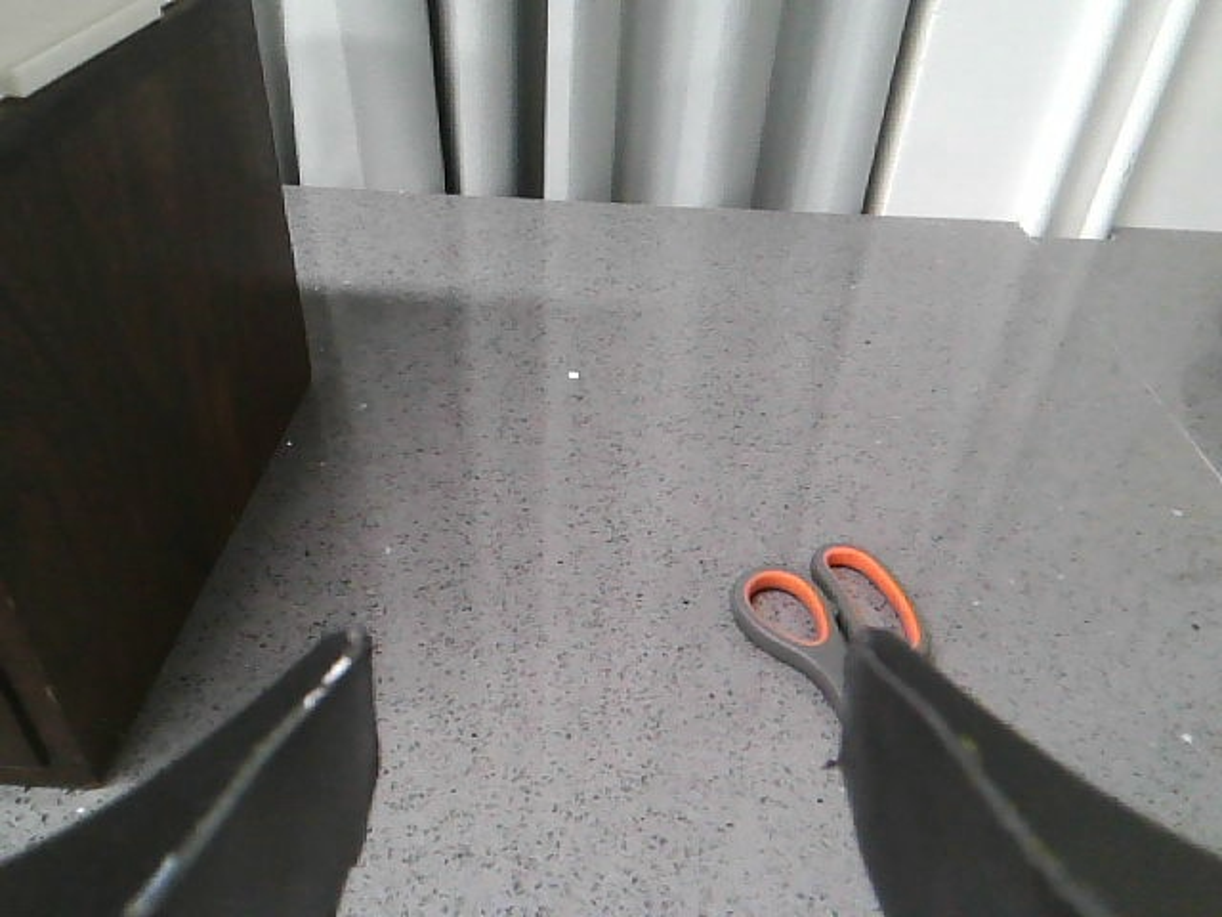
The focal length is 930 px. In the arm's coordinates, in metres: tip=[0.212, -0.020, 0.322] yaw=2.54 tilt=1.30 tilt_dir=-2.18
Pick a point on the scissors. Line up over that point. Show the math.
Scissors: pixel (823, 608)
Spot straight below the gripper: below the picture
Gap right in the picture ~ 0.091 m
Gap up in the picture ~ 0.200 m
Picture right, in the arm's axes = (cos(yaw), sin(yaw)) = (cos(2.54), sin(2.54)) = (-0.824, 0.566)
Picture up, in the arm's axes = (-sin(yaw), cos(yaw)) = (-0.566, -0.824)
Move = gap right * picture right + gap up * picture up = 0.091 * (-0.824, 0.566) + 0.200 * (-0.566, -0.824) = (-0.188, -0.113) m
Target = tip + move = (0.212, -0.020) + (-0.188, -0.113) = (0.024, -0.133) m
Length of the move = sqrt((-0.188)**2 + (-0.113)**2) = 0.219 m
Already lined up (within 0.02 m)? 0.219 >= 0.02, so no
